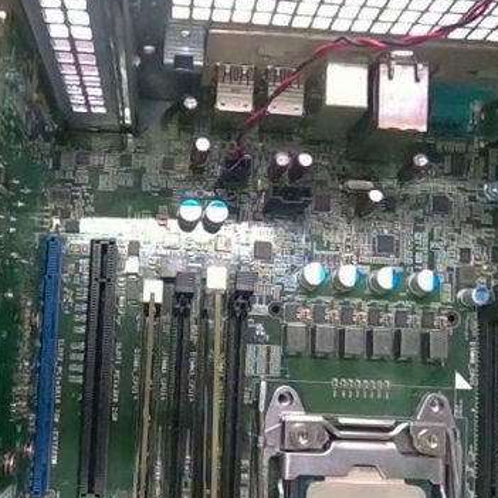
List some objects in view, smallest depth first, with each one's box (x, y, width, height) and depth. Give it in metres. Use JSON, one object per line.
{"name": "cylindrical capacitor", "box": [190, 136, 21, 33], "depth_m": 0.196}
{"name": "cylindrical capacitor", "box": [267, 150, 25, 32], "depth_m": 0.196}
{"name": "black RAM slot", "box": [78, 240, 40, 258], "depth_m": 0.197}
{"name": "cylindrical capacitor", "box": [203, 200, 25, 34], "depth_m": 0.198}
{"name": "cylindrical capacitor", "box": [288, 152, 26, 30], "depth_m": 0.198}
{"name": "cylindrical capacitor", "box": [297, 262, 31, 29], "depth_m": 0.198}
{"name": "cylindrical capacitor", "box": [332, 264, 27, 28], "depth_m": 0.199}
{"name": "cylindrical capacitor", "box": [369, 267, 31, 27], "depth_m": 0.199}
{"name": "cylindrical capacitor", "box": [407, 270, 33, 27], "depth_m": 0.200}
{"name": "cylindrical capacitor", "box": [457, 285, 35, 23], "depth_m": 0.200}

